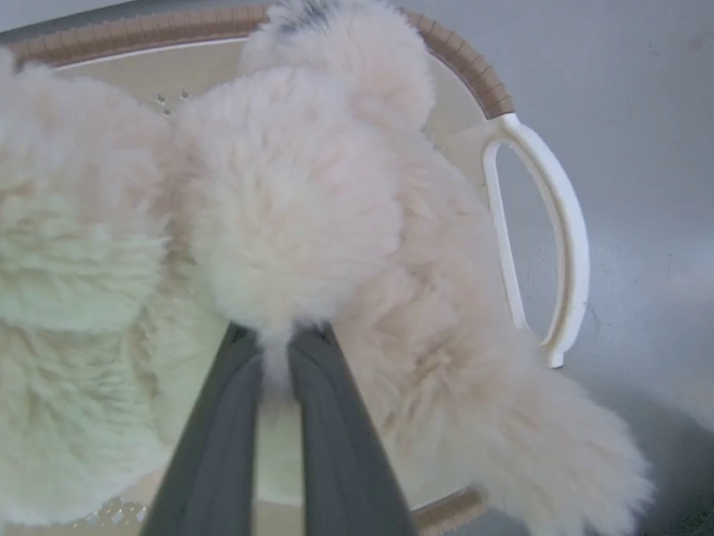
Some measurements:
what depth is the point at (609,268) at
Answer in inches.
About 15.3 inches.

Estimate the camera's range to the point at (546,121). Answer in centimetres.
About 38.3 centimetres.

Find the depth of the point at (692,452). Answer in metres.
About 0.397 metres.

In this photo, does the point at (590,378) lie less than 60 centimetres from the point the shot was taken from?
Yes.

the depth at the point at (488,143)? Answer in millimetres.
About 210 millimetres.

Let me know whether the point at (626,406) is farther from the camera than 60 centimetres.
No.

